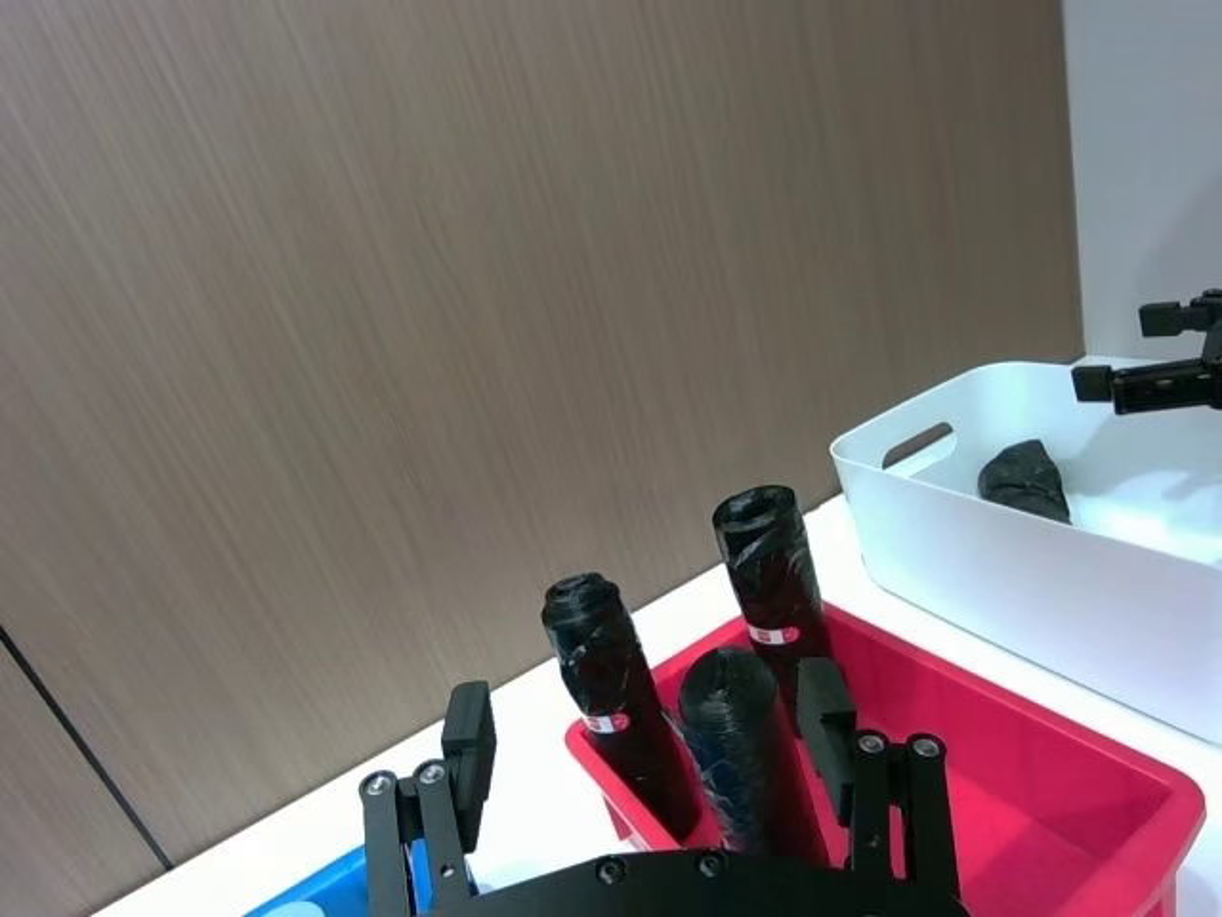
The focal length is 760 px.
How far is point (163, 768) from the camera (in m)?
0.500
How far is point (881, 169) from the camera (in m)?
0.675
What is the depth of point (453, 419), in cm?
54.5
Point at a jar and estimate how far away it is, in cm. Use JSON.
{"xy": [646, 736], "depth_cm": 38.7}
